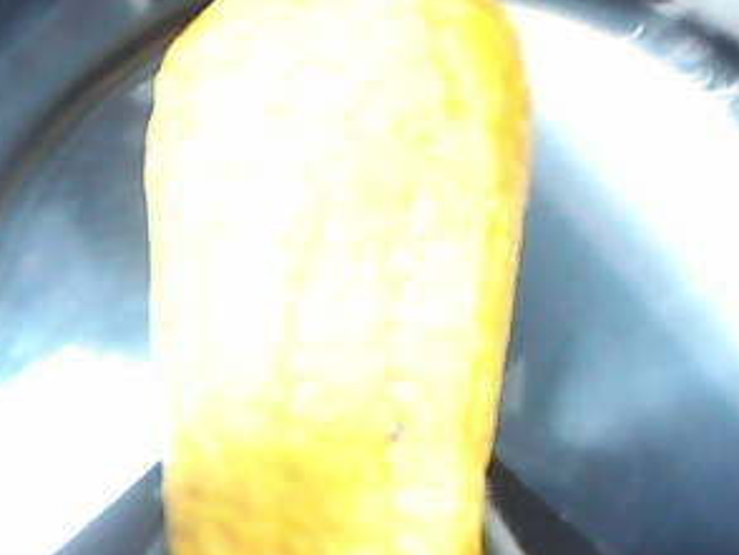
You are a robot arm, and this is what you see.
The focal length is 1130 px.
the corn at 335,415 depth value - 0.10 m
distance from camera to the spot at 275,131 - 0.10 m
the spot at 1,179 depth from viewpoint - 0.16 m
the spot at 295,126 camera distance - 0.10 m
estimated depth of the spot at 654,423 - 0.18 m
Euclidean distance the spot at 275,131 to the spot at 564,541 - 0.05 m
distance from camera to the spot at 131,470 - 0.16 m
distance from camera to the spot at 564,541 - 0.11 m
